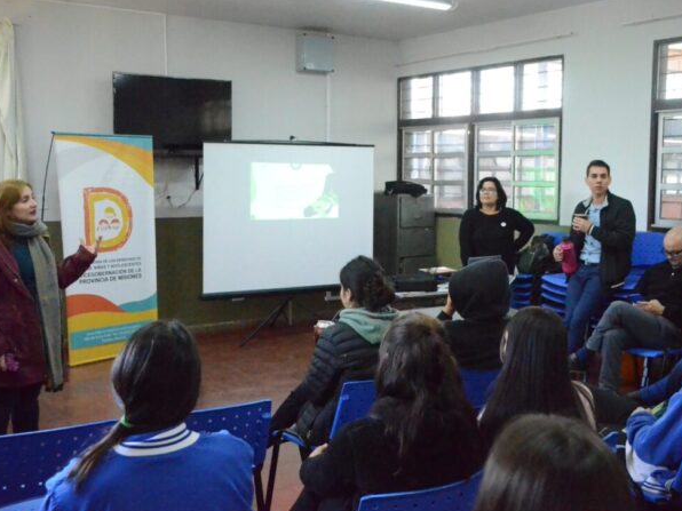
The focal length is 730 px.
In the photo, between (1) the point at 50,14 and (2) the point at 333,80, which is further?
(2) the point at 333,80

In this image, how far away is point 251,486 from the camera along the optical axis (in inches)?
63.5

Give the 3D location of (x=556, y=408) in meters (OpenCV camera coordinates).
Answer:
(0.57, 0.41, 1.93)

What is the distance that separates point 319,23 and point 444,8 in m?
1.50

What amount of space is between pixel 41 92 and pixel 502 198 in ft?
13.0

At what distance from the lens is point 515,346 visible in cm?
199

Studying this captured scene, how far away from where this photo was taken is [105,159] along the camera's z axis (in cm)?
585

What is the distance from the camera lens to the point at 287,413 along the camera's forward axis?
275cm

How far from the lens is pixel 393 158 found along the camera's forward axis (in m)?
8.43

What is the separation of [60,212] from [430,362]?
5144 millimetres

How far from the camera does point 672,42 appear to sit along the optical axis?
5.71 m

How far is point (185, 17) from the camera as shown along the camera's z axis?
6.87 meters

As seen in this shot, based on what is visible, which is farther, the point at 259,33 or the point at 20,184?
the point at 259,33

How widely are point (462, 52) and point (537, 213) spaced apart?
1.88 m

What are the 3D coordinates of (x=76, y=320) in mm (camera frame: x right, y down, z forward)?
(-2060, 507, 5784)

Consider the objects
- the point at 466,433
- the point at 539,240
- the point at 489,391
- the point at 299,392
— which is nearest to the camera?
the point at 466,433

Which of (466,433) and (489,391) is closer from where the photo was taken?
(466,433)

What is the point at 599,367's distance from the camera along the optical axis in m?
5.58

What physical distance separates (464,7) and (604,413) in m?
4.77

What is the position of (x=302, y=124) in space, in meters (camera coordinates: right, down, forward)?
(-0.40, -1.37, 7.64)

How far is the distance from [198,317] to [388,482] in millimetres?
5460

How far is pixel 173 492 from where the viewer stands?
1410mm

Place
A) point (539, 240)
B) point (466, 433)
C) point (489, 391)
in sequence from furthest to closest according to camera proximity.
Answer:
point (539, 240)
point (489, 391)
point (466, 433)
